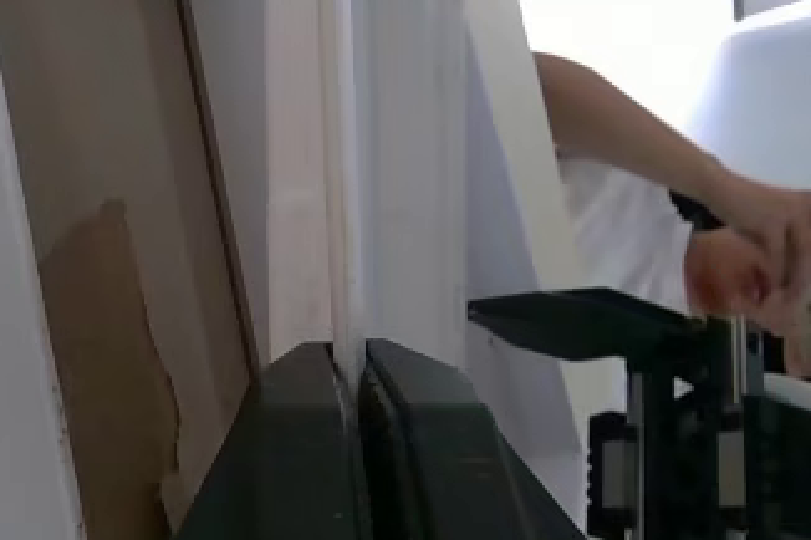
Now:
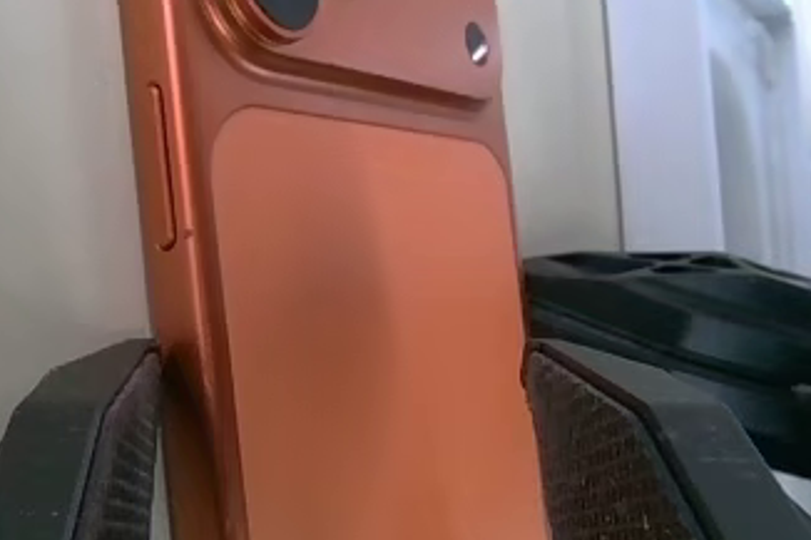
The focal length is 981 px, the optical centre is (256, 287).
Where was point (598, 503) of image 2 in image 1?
on the gripper
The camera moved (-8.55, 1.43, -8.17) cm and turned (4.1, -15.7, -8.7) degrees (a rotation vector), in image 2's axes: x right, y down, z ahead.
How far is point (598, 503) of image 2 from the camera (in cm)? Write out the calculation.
In image 1: it moves with the camera, so can't triangulate
Depth ≈ 8.3 cm
